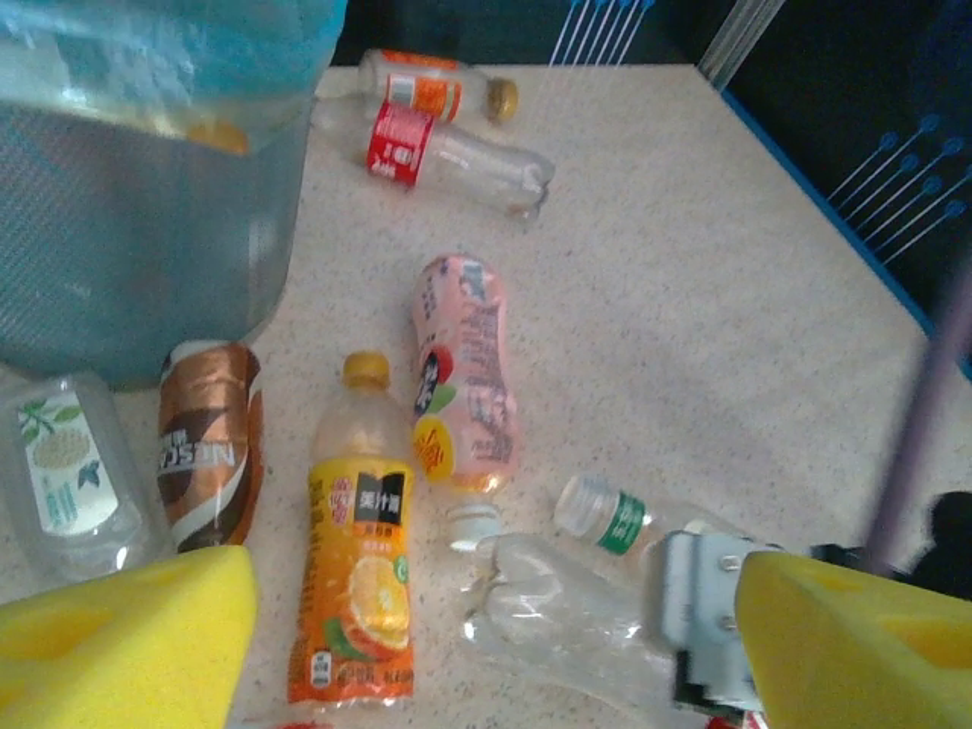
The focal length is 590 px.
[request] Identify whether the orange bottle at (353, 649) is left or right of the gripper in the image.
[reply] Confirmed: left.
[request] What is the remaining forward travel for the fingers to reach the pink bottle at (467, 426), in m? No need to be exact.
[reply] Estimated 0.23 m.
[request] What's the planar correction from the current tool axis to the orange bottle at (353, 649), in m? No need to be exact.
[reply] Move 0.07 m left and 0.18 m down.
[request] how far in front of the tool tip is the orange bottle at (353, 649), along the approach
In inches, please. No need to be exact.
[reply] 5 in more.
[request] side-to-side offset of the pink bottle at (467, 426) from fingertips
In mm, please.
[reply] I'd say 17 mm left.
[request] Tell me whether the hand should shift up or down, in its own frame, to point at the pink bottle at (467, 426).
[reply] It's down in the gripper's frame.
